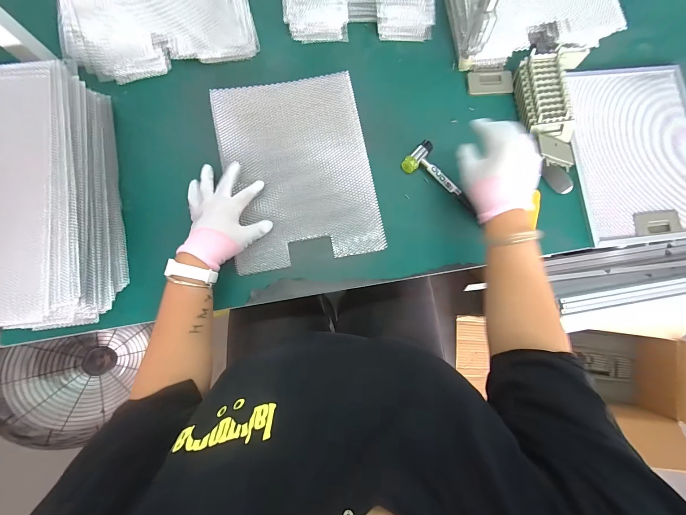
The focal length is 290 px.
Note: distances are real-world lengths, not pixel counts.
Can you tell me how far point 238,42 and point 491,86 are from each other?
1.517 ft

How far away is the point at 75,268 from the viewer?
381mm

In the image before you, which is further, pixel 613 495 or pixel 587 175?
pixel 587 175

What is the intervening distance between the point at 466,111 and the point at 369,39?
22.7cm

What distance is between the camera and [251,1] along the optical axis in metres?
0.532

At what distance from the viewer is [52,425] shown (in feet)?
2.540

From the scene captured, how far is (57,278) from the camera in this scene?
0.370 metres

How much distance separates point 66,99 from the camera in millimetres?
405

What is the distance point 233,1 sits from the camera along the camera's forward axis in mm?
496

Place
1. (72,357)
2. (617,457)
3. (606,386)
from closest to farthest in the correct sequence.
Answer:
(617,457)
(72,357)
(606,386)

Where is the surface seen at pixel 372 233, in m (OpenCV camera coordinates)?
(0.051, -0.041, 0.506)

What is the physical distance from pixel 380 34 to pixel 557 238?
0.507m

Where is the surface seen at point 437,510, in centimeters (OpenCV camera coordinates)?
(6.2, 16.6, 19.4)

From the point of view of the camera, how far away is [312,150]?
1.716 feet

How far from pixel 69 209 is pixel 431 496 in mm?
511

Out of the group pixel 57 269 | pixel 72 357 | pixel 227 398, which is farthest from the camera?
pixel 72 357

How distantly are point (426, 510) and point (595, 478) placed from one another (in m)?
0.117

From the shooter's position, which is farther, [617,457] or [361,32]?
[361,32]

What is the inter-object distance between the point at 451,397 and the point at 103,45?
2.303ft

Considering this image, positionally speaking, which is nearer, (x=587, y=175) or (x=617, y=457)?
(x=617, y=457)

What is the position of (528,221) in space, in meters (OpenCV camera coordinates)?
(0.257, -0.049, 0.408)

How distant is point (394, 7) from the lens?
1.687 feet

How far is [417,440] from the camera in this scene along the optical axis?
0.229 m
